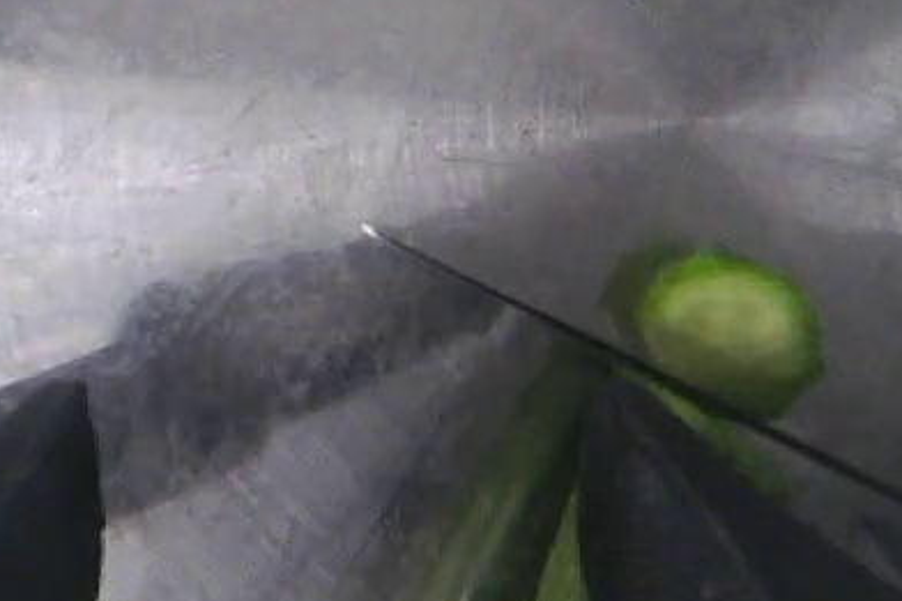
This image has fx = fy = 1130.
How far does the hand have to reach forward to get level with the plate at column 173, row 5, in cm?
3.8

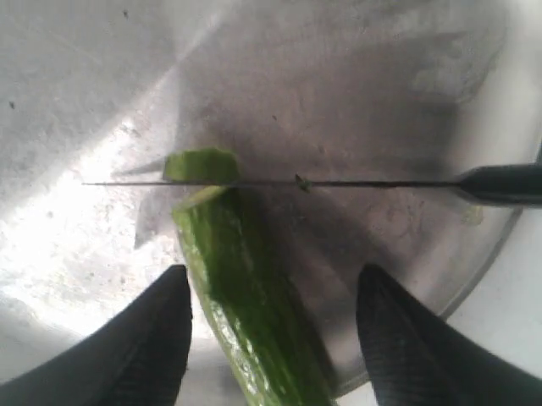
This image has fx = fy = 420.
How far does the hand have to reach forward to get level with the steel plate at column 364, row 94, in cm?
4.7

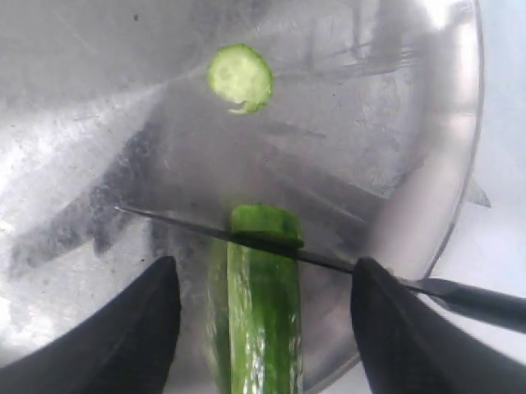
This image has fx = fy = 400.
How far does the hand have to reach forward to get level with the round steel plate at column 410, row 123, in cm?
7.6

